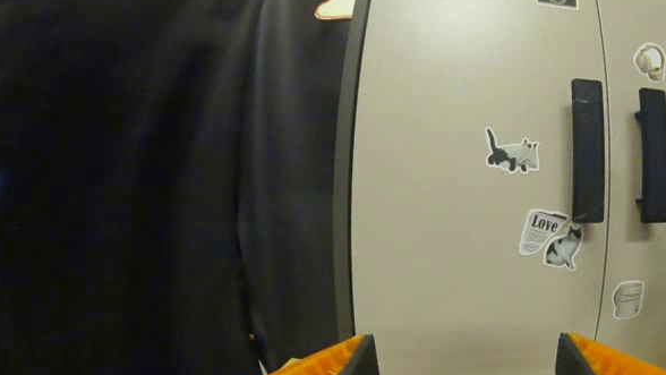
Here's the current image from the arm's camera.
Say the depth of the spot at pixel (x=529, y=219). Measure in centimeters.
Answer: 29.0 centimeters
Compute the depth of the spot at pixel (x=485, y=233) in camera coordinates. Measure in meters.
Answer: 0.303 meters
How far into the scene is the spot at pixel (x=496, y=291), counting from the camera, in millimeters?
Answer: 301 millimeters
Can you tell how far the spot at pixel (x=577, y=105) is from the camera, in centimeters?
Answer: 24.5 centimeters
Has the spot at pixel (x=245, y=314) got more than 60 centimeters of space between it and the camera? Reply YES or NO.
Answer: YES
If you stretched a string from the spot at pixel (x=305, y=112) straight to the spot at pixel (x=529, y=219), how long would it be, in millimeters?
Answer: 628 millimeters
